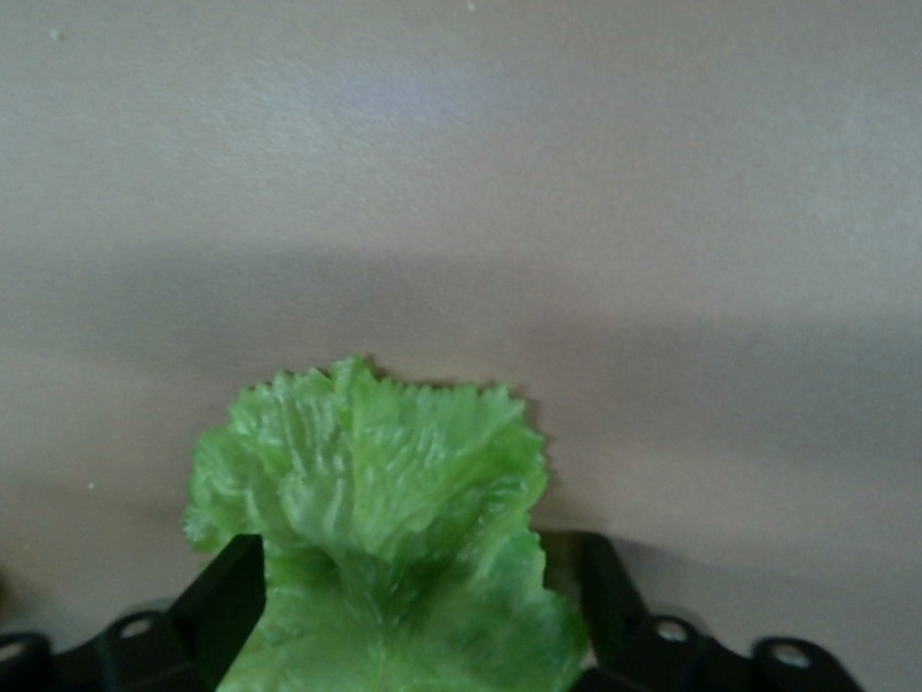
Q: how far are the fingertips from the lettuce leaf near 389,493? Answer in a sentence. Distance from the claw tips to the lettuce leaf near 389,493 is estimated at 42 millimetres.
